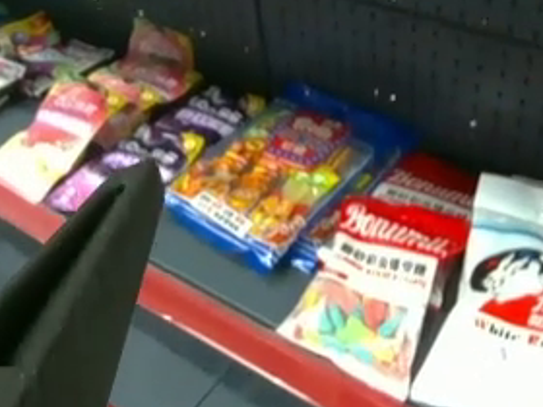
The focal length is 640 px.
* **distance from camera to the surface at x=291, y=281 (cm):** 59.9
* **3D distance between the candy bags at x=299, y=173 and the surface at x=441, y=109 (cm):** 17.0
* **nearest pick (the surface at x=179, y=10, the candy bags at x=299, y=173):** candy bags at x=299, y=173
